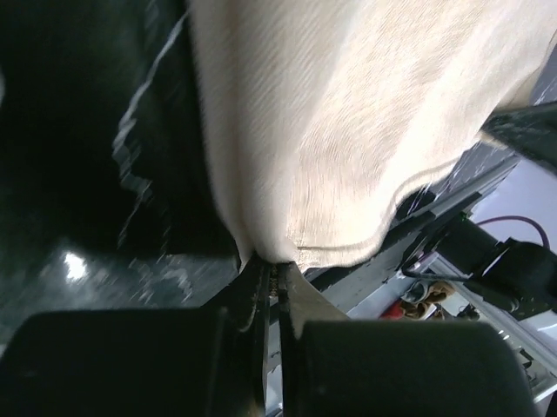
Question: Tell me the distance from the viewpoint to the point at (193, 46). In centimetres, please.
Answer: Roughly 6.8 cm from the viewpoint.

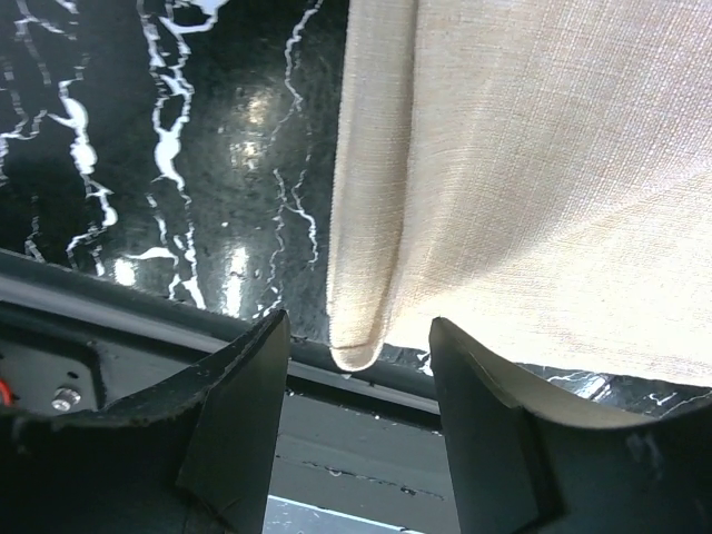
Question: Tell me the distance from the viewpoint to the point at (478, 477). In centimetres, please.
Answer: Roughly 8.9 cm from the viewpoint.

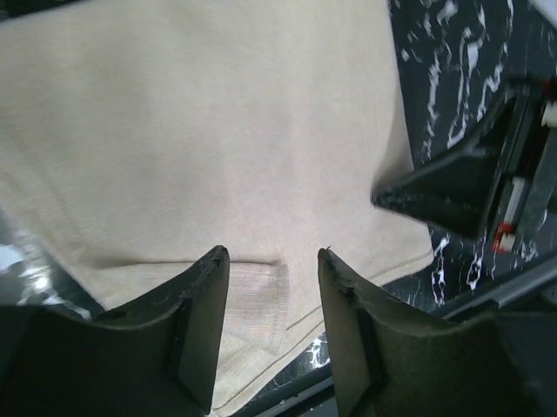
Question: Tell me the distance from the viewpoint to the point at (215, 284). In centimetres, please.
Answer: Roughly 11.6 cm from the viewpoint.

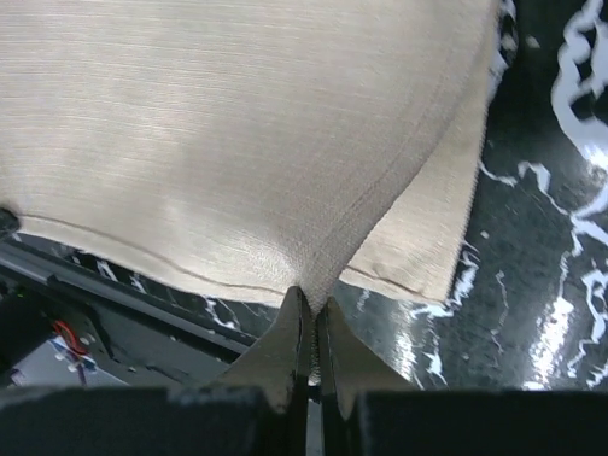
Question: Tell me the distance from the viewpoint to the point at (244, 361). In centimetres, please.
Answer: Roughly 9.0 cm from the viewpoint.

